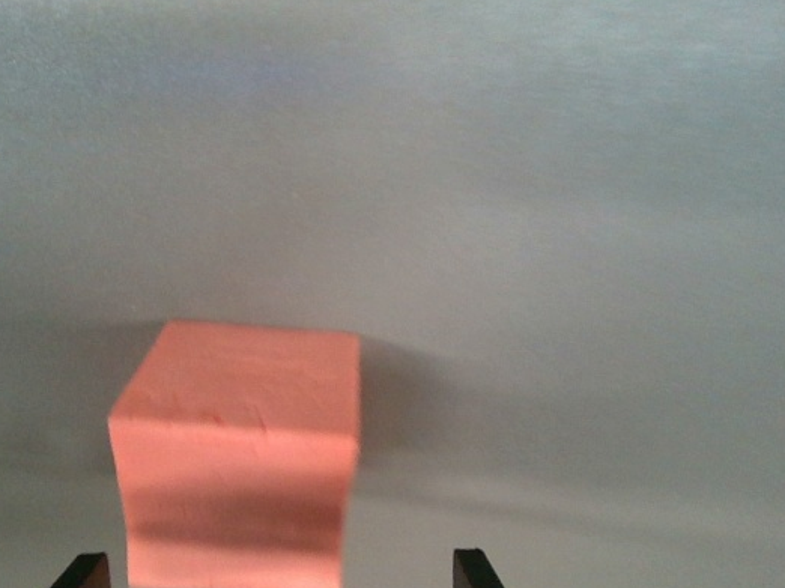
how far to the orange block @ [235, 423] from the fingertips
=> 44 millimeters
